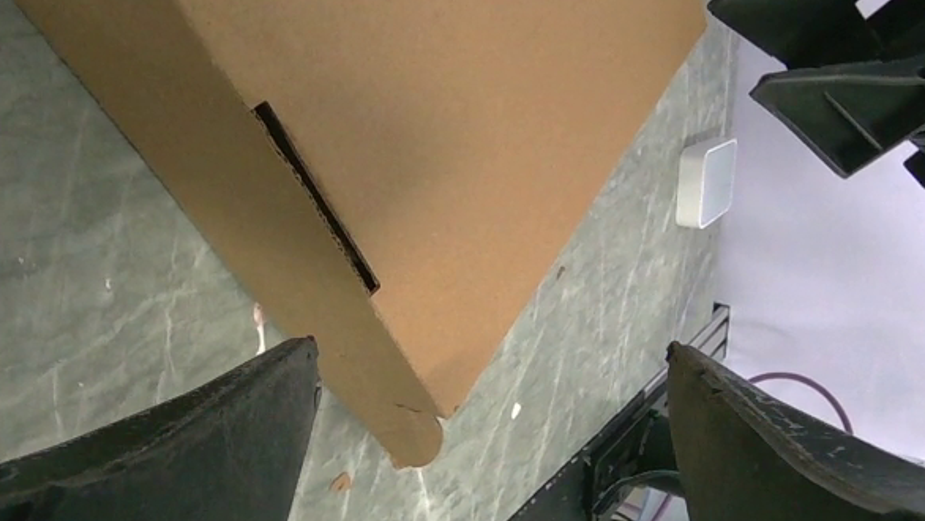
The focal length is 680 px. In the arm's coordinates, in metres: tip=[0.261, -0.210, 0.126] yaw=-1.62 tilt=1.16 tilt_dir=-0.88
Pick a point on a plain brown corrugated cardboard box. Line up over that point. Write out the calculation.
Plain brown corrugated cardboard box: at (452, 32)
Spot straight below the gripper: (171, 286)
Error right in the picture ≈ 0.048 m
Error up in the picture ≈ 0.074 m
Picture right, in the arm's axes = (cos(yaw), sin(yaw)) = (cos(-1.62), sin(-1.62)) = (-0.049, -0.999)
Picture up, in the arm's axes = (-sin(yaw), cos(yaw)) = (0.999, -0.049)
Move = error right × picture right + error up × picture up = 0.048 × (-0.049, -0.999) + 0.074 × (0.999, -0.049) = (0.072, -0.052) m
New position = tip + move = (0.261, -0.210) + (0.072, -0.052) = (0.333, -0.262) m
Distance to move = √(0.072² + (-0.052)²) = 0.089 m
Lined up to begin with (within 0.02 m)? 0.089 ≥ 0.02, so no
